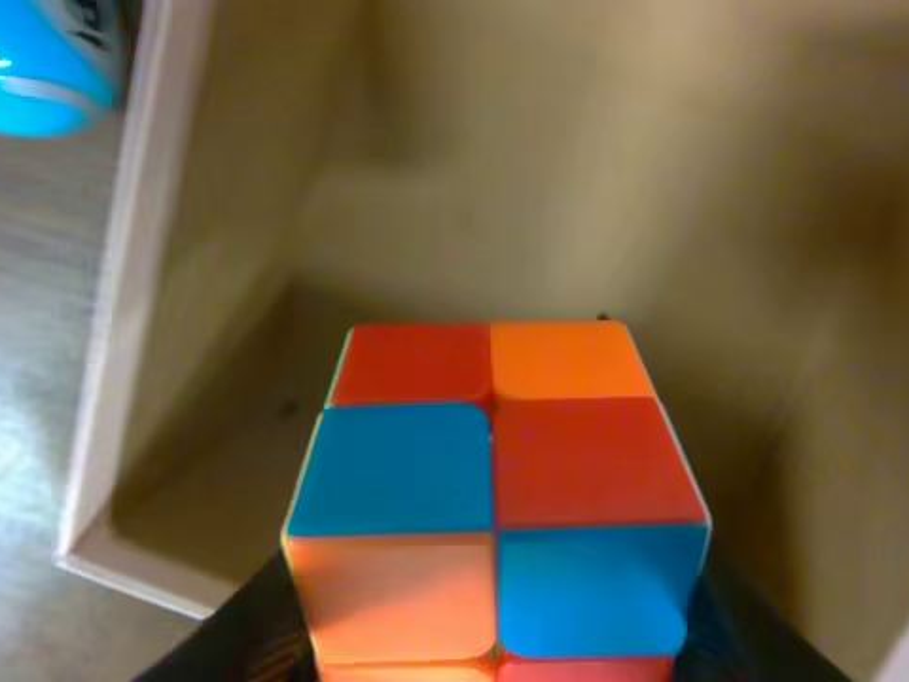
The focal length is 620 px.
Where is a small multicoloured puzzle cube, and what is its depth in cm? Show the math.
Location: (499, 531)
Edges: (294, 502), (701, 502)
Apparent size = 701 - 294 = 407 px
True size ≈ 4.8 cm
Depth = focal length * true size / apparent size = 620 * 4.8 / 407 = 7.3 cm
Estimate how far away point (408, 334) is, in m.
0.103
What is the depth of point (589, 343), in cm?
9.8
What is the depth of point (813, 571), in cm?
17.0
